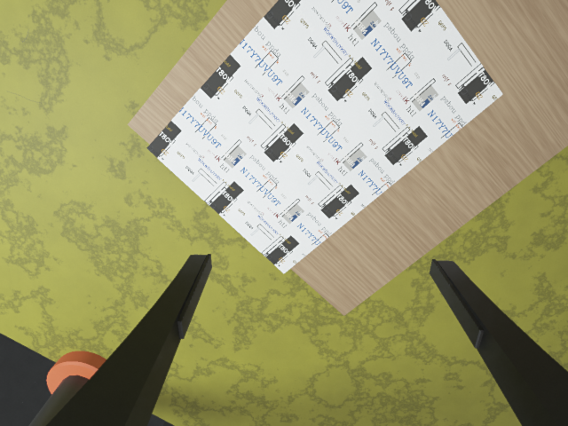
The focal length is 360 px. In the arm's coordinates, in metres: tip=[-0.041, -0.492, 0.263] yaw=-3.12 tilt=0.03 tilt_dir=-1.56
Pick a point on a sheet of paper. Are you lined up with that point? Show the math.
Sheet of paper: pixel (322, 116)
Going straight down, the gripper lands at: (304, 136)
Offset right in the picture ≈ 0.018 m
Offset up in the picture ≈ 0.020 m
Picture right, in the arm's axes = (cos(yaw), sin(yaw)) = (cos(-3.12), sin(-3.12)) = (-1.000, -0.022)
Picture up, in the arm's axes = (-sin(yaw), cos(yaw)) = (0.022, -1.000)
Move = offset right × picture right + offset up × picture up = 0.018 × (-1.000, -0.022) + 0.020 × (0.022, -1.000) = (-0.018, -0.020) m
Target = tip + move = (-0.041, -0.492) + (-0.018, -0.020) = (-0.059, -0.512) m
Distance to move = √((-0.018)² + (-0.020)²) = 0.027 m
Lined up (within 0.02 m)? 0.027 ≥ 0.02, so no
